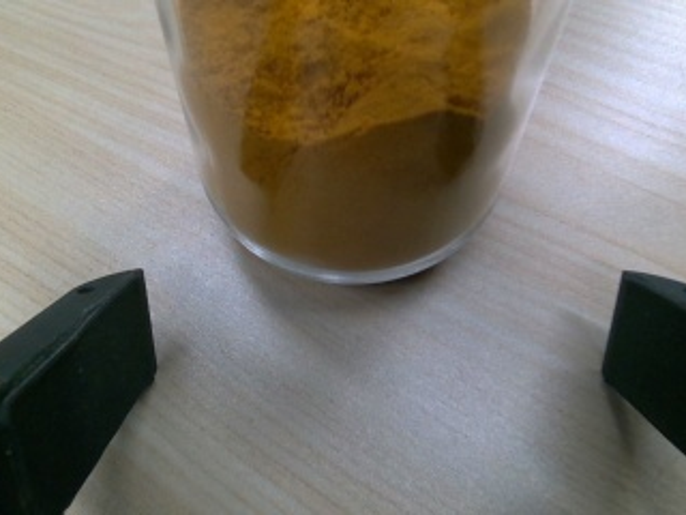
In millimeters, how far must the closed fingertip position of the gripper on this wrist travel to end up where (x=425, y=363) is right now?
29

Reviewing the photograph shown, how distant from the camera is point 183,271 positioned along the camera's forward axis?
5.42 inches

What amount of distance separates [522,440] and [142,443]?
0.094m

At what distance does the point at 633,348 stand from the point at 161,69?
0.584 ft

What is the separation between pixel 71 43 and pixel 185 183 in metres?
0.089

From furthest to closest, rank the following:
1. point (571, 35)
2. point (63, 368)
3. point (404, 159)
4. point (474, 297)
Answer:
1. point (571, 35)
2. point (474, 297)
3. point (404, 159)
4. point (63, 368)

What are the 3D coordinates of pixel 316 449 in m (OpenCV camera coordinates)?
(-0.007, 0.047, 0.114)

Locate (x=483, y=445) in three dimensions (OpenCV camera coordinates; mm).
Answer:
(35, 46, 115)

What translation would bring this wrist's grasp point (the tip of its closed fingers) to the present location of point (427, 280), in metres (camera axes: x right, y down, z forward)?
(0.018, 0.000, 0.024)

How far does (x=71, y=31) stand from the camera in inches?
7.40

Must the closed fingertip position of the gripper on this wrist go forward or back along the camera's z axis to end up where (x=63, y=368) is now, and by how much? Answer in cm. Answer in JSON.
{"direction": "back", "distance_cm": 4.7}

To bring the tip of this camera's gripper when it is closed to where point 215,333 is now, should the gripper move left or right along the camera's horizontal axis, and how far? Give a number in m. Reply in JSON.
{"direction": "left", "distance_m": 0.042}

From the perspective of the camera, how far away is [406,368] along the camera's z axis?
4.89 inches

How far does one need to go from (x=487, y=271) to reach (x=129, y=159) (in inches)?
4.82

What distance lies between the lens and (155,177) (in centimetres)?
15.4

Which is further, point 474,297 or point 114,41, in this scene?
point 114,41

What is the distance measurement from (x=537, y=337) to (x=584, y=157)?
0.068 m

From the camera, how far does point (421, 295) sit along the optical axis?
134mm

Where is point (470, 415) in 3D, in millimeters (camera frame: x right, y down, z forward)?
(32, 40, 118)

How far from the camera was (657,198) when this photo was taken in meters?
0.148

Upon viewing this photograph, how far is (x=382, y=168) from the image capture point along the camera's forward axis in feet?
0.305

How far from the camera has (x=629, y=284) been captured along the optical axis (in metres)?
0.086

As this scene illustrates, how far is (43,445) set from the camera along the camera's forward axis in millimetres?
63

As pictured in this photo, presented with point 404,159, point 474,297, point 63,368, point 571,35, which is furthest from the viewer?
point 571,35

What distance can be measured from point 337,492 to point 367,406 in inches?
0.83

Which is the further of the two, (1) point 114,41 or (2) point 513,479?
(1) point 114,41
